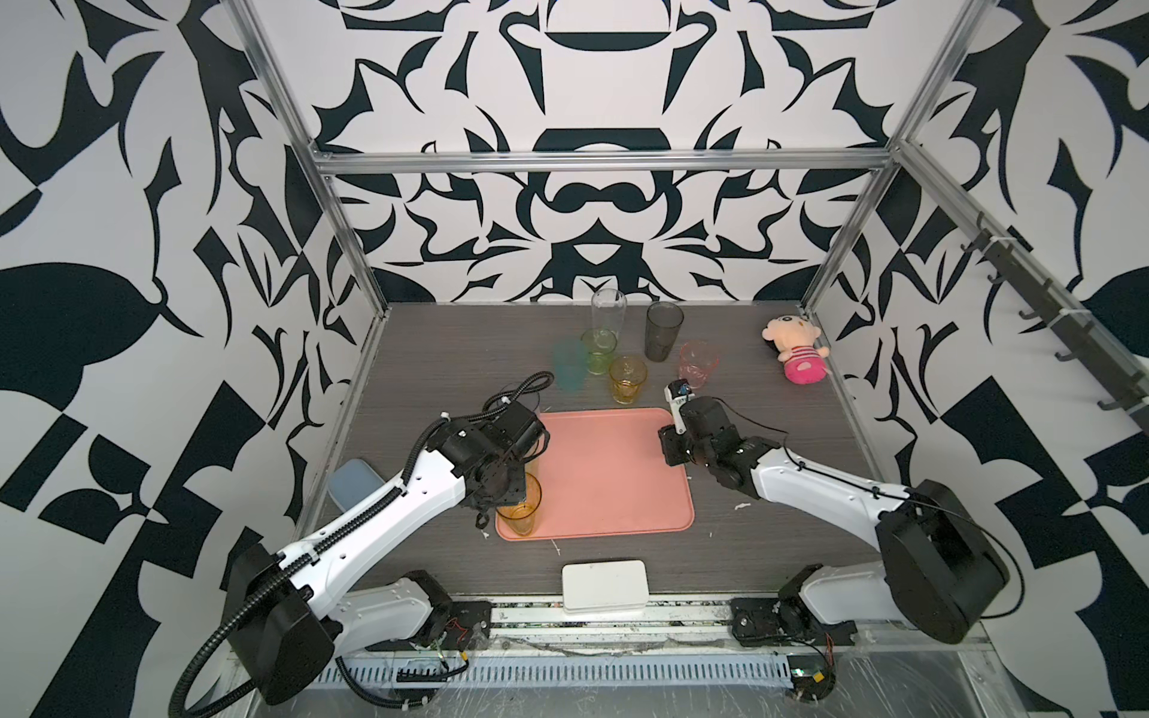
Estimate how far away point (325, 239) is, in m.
1.045
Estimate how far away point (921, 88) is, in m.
0.856
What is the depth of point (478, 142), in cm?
93.2
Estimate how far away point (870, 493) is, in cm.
49.9
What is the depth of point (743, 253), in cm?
116.7
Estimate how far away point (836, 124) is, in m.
0.926
